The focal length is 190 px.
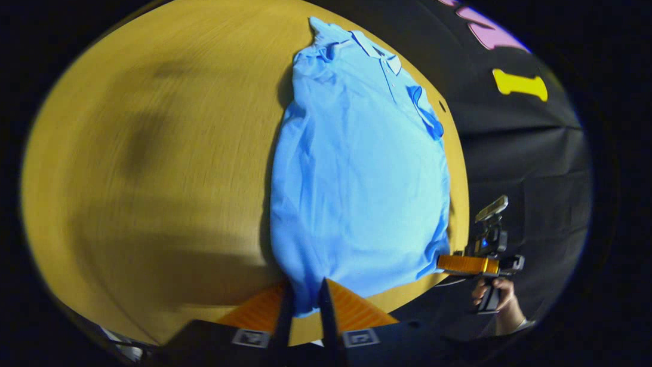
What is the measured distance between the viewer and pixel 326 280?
0.13 m

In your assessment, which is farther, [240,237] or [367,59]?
[367,59]

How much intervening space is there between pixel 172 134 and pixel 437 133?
1.469 feet

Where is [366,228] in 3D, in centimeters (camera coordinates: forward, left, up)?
(17.9, -3.9, -4.8)

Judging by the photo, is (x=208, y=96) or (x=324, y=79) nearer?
(x=208, y=96)

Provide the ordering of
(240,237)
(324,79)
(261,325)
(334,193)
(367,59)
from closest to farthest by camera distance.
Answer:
(261,325) → (240,237) → (334,193) → (324,79) → (367,59)

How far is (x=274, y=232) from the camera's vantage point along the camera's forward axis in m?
0.12

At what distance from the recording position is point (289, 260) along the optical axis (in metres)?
0.12

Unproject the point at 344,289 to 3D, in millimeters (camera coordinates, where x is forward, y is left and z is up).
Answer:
(112, -14, -81)

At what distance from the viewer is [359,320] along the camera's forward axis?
7.2cm

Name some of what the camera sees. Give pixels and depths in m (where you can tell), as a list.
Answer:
- light blue shirt [360, 174]: 0.187 m
- black cloth wall [528, 150]

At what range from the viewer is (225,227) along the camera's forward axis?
10.8 cm

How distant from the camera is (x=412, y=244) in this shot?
0.24m

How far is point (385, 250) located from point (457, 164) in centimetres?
53.4

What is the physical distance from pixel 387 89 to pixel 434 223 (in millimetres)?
273

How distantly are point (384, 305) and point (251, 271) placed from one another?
0.20 meters

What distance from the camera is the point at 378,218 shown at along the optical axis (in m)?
0.19

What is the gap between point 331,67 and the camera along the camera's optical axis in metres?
0.20
